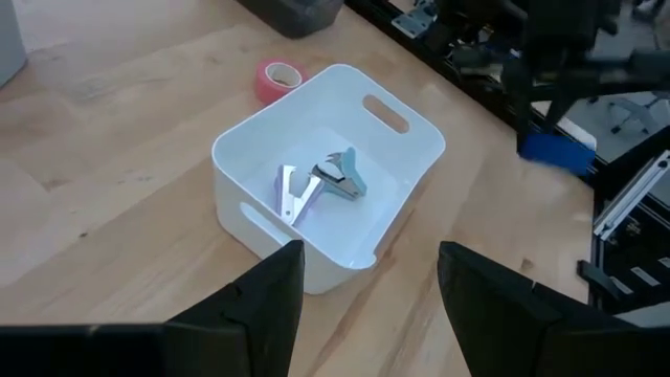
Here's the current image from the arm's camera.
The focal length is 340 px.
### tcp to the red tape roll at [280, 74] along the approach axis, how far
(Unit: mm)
328 millimeters

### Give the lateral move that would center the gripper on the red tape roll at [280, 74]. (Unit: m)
0.080 meters to the left

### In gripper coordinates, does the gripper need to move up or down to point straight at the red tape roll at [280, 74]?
up

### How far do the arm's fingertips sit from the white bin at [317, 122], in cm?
29.1 centimeters

